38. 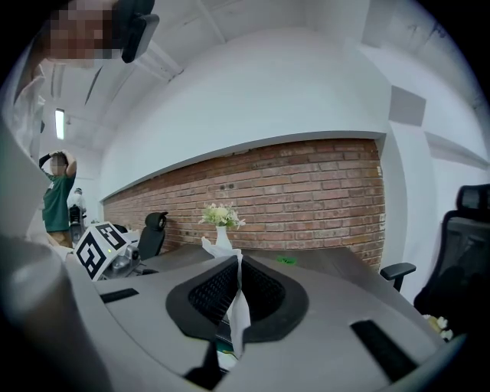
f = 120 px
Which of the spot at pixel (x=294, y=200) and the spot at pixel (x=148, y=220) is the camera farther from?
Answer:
spot at pixel (x=148, y=220)
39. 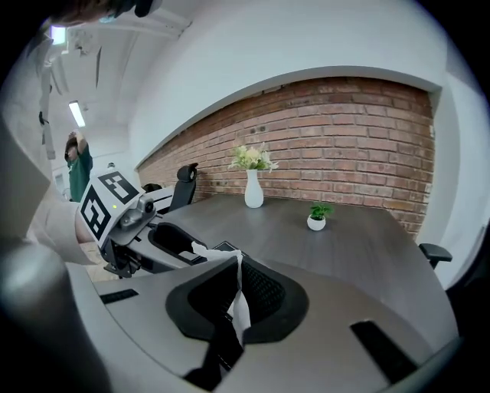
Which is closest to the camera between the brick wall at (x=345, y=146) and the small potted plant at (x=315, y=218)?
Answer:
small potted plant
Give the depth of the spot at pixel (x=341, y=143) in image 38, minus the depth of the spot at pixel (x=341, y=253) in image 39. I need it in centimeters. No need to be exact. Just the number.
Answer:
32
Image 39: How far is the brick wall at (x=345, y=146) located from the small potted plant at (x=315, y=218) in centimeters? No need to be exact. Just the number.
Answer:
43
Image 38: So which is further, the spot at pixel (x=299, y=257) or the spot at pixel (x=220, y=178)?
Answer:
spot at pixel (x=220, y=178)
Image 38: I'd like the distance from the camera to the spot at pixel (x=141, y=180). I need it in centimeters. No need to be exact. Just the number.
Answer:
109
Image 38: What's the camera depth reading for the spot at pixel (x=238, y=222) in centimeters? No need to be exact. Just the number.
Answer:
60
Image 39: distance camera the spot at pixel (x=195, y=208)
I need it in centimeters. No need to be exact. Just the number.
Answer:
70
